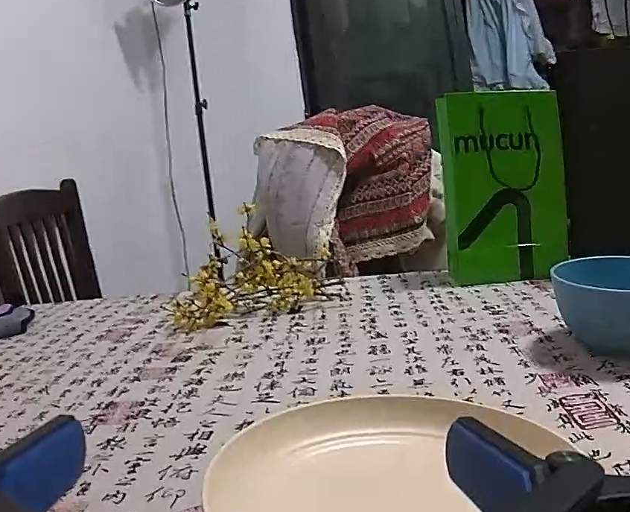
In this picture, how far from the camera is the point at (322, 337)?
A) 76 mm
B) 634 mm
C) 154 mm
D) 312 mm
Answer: B) 634 mm
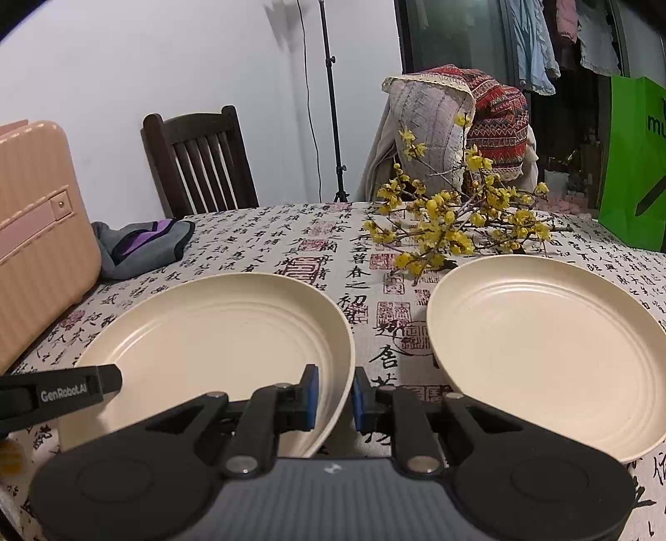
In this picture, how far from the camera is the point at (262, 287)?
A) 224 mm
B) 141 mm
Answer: A) 224 mm
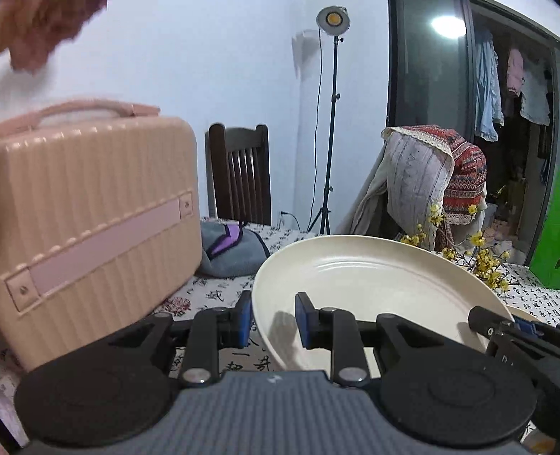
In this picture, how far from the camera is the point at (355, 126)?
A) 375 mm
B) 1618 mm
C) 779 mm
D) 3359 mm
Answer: B) 1618 mm
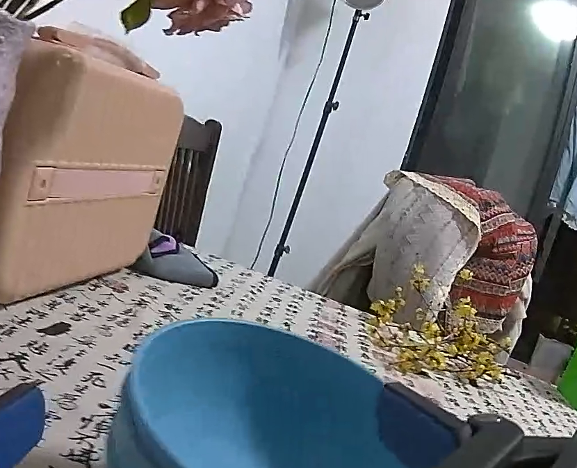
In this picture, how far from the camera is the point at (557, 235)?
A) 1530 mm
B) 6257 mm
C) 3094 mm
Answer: C) 3094 mm
